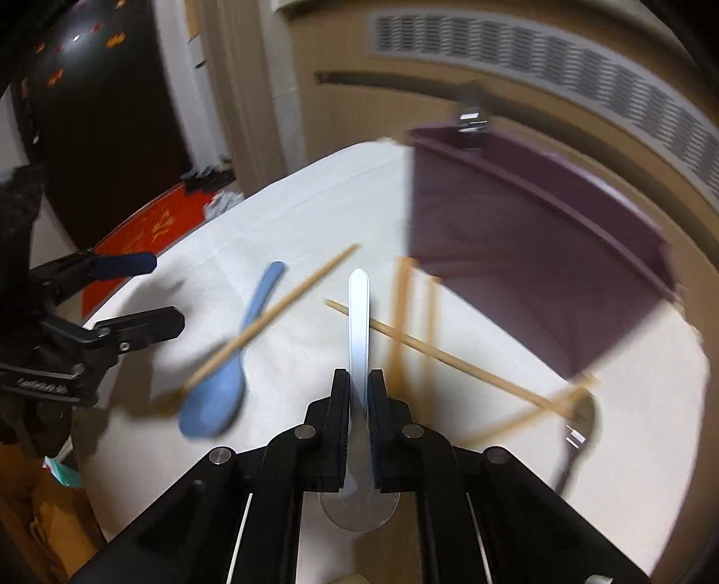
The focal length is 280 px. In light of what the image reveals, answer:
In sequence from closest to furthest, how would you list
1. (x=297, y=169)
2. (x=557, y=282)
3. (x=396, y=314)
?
(x=557, y=282)
(x=396, y=314)
(x=297, y=169)

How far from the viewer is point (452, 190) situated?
144mm

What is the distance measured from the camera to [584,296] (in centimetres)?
11.0

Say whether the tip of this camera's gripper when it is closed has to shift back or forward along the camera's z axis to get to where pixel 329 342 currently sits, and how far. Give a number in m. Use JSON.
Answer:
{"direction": "forward", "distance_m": 0.051}

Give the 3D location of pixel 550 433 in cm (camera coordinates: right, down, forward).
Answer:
(12.2, 8.2, 13.0)

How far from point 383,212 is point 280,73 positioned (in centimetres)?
39.9

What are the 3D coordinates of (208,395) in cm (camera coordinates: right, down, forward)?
(-9.3, 5.7, 14.8)

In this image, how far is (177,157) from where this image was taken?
1297mm

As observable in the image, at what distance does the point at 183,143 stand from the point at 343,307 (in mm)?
1831

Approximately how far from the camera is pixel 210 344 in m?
0.18

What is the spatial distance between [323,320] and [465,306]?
4.01 inches

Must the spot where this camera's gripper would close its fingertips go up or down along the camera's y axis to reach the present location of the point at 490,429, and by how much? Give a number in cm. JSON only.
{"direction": "down", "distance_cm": 3.8}

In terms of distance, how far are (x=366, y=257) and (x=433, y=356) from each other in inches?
3.86

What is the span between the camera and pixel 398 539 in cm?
10.5

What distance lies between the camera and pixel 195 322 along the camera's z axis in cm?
19.4

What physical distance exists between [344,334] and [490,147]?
0.18m

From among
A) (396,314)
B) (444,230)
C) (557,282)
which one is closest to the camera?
(557,282)

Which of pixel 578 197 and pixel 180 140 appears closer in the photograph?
pixel 578 197

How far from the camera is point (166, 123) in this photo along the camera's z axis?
1096 millimetres

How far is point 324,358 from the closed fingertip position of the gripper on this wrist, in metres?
0.05

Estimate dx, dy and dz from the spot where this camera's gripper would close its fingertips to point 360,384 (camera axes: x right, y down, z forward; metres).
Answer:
(0.000, 0.003, 0.002)

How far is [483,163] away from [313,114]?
0.47 m

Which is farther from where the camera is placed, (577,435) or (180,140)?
(180,140)

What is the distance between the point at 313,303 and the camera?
198 mm

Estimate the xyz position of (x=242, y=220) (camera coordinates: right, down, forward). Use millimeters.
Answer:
(-123, -89, 269)

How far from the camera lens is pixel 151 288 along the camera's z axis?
22.0 cm

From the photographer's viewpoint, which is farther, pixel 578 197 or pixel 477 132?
pixel 477 132
